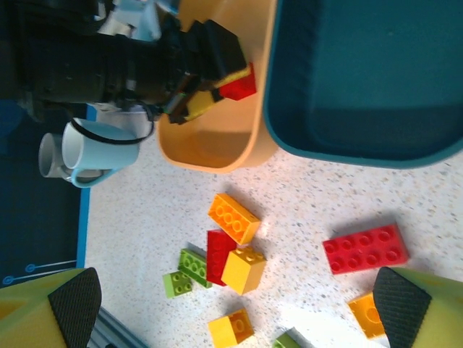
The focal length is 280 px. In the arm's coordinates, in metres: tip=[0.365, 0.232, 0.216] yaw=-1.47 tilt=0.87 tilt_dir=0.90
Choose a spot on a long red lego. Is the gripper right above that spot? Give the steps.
Long red lego: at (375, 248)
Going straight down, the gripper lands at: (379, 235)
Error right in the picture ≈ -0.005 m
Error up in the picture ≈ -0.012 m
Picture right, in the arm's axes = (cos(yaw), sin(yaw)) = (cos(-1.47), sin(-1.47)) = (0.101, -0.995)
Picture up, in the arm's axes = (-sin(yaw), cos(yaw)) = (0.995, 0.101)
Move = error right × picture right + error up × picture up = -0.005 × (0.101, -0.995) + (-0.012) × (0.995, 0.101) = (-0.012, 0.004) m
Target = tip + move = (0.365, 0.232) + (-0.012, 0.004) = (0.353, 0.236) m
Length of the move = √((-0.012)² + 0.004²) = 0.013 m
Lined up (within 0.02 m)? 0.013 < 0.02, so yes
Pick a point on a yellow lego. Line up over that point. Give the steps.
Yellow lego: at (230, 215)
Going straight down, the gripper lands at: (379, 235)
Error right in the picture ≈ -0.162 m
Error up in the picture ≈ 0.013 m
Picture right, in the arm's axes = (cos(yaw), sin(yaw)) = (cos(-1.47), sin(-1.47)) = (0.101, -0.995)
Picture up, in the arm's axes = (-sin(yaw), cos(yaw)) = (0.995, 0.101)
Move = error right × picture right + error up × picture up = -0.162 × (0.101, -0.995) + 0.013 × (0.995, 0.101) = (-0.003, 0.163) m
Target = tip + move = (0.365, 0.232) + (-0.003, 0.163) = (0.362, 0.395) m
Length of the move = √((-0.003)² + 0.163²) = 0.163 m
Lined up to begin with (within 0.02 m)? 0.163 ≥ 0.02, so no
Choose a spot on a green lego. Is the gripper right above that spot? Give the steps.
Green lego: at (192, 264)
Going straight down, the gripper lands at: (379, 235)
Error right in the picture ≈ -0.245 m
Error up in the picture ≈ -0.055 m
Picture right, in the arm's axes = (cos(yaw), sin(yaw)) = (cos(-1.47), sin(-1.47)) = (0.101, -0.995)
Picture up, in the arm's axes = (-sin(yaw), cos(yaw)) = (0.995, 0.101)
Move = error right × picture right + error up × picture up = -0.245 × (0.101, -0.995) + (-0.055) × (0.995, 0.101) = (-0.079, 0.238) m
Target = tip + move = (0.365, 0.232) + (-0.079, 0.238) = (0.286, 0.470) m
Length of the move = √((-0.079)² + 0.238²) = 0.251 m
Lined up (within 0.02 m)? 0.251 ≥ 0.02, so no
